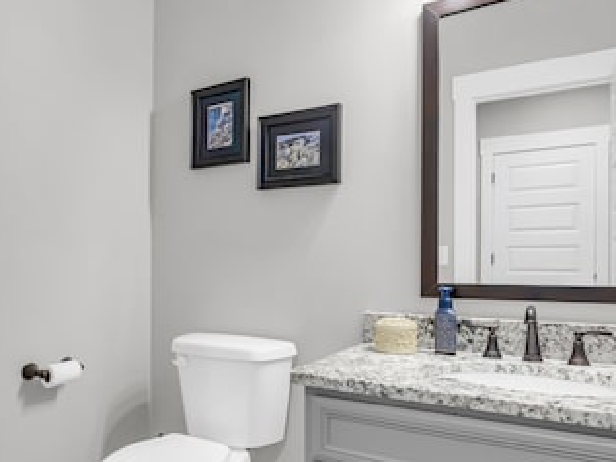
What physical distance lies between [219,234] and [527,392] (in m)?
1.27

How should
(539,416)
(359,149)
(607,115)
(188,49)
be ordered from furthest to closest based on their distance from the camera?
(188,49) > (359,149) > (607,115) > (539,416)

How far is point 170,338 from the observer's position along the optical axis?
2.13 meters

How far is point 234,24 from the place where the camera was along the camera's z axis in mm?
2094

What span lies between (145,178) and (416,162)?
1.13m

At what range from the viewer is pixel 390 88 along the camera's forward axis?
1.81 meters

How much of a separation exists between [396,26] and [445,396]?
124 centimetres

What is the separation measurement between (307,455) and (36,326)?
41.8 inches

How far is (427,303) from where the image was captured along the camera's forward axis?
1714mm

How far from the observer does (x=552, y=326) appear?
1.53 m

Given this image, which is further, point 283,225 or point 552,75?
point 283,225

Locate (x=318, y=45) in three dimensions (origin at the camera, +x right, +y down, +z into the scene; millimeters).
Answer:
(21, -651, 1932)

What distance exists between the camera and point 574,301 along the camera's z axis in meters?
1.55

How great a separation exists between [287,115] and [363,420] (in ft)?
3.81

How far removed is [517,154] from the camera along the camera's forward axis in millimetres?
1633

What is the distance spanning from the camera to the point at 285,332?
1895mm

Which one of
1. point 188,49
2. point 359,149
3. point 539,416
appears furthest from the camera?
point 188,49

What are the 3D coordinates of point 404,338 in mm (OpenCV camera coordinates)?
(273, 323, 1571)

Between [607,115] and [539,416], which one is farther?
[607,115]

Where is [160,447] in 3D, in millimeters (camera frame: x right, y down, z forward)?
(-478, 702, 1571)

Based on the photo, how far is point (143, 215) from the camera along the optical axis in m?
2.17

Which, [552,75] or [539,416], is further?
[552,75]

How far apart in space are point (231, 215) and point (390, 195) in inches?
24.6
